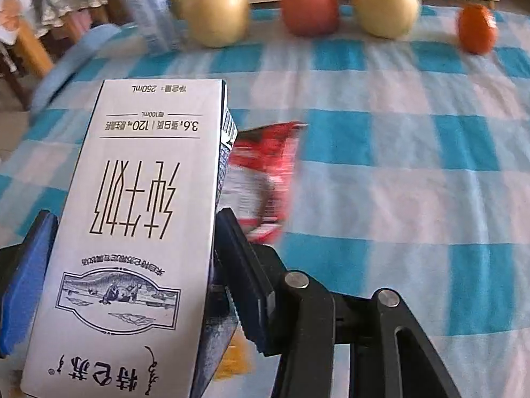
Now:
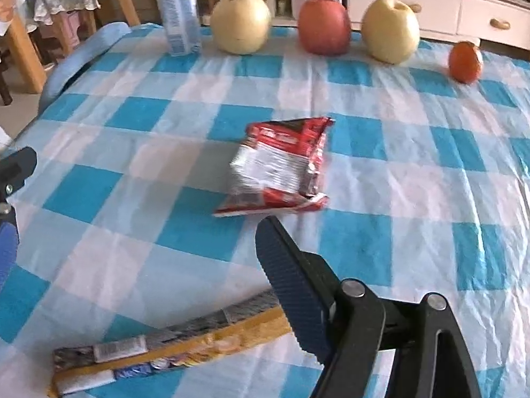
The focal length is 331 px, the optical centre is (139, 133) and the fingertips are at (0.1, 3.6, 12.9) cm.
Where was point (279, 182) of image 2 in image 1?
[236, 204]
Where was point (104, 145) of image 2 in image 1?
[72, 165]
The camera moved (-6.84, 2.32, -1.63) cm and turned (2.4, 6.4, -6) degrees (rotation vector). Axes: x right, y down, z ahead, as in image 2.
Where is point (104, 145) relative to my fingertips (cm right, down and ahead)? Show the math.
Match in image 1: (72, 165)
Lens distortion: small
Corrected for the turn = (72, 165) rotated by (-2.4, -6.4, 6) degrees = (28, 171)
Parallax in x = 28 - 104 = -76 px
Pixels from centre = 28 - 139 = -111 px
Depth = (focal length × move right - pixels from centre × move ahead) / parallax = (331 × (-6.84) - (-111) × (-1.63)) / (-76) = (-2264.04 - 180.93) / (-76) = -2444.97 / (-76) = 32.2 cm
Right of the camera = (x - centre x) × depth / focal length = (104 - 139) × 32.2 / 331 = -3.4 cm
Down from the camera = (y - centre y) × depth / focal length = (145 - 133) × 32.2 / 331 = 1.2 cm
From the fingertips = (right, down, depth) - fingertips = (-3.4, 1.2, 32.2) - (0.1, 3.6, 12.9) = (-3.5, -2.4, 19.3) cm
Between the fingers? no
